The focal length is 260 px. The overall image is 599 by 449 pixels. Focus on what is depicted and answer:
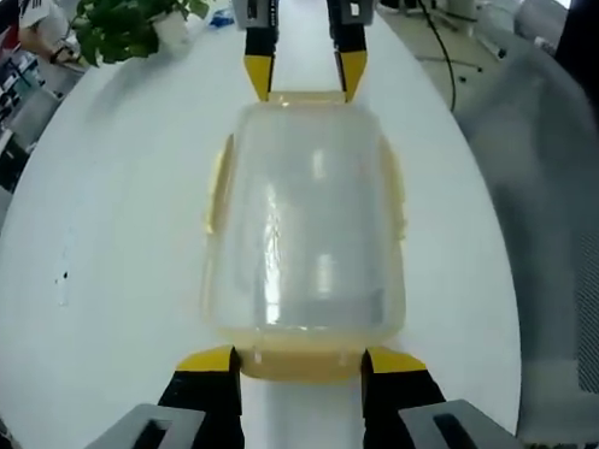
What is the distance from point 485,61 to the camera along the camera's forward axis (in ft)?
5.053

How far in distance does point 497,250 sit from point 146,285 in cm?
38.4

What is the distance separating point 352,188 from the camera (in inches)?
9.34

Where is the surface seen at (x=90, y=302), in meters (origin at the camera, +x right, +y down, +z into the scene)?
(-0.275, 0.102, 0.241)

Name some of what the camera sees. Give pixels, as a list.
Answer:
- grey mesh chair (580,241)
- clear plastic container (309,228)
- green plant (140,11)

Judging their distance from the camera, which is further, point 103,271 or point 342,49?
point 103,271

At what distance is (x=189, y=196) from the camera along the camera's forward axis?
281 millimetres

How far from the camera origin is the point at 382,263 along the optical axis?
20.8 cm

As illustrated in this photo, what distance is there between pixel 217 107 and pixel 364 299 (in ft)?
1.086

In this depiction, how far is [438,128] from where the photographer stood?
0.283m

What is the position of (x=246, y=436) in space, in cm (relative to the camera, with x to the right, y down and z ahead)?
(-4.8, 19.4, 17.0)

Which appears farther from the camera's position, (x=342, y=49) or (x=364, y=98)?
(x=364, y=98)

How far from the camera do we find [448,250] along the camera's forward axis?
22.0 centimetres

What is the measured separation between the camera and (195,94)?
1.224ft

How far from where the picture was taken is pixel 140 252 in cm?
26.0

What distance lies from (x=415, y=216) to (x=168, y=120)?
0.385 metres

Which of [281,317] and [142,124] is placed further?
[142,124]

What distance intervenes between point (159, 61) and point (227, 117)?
398 millimetres
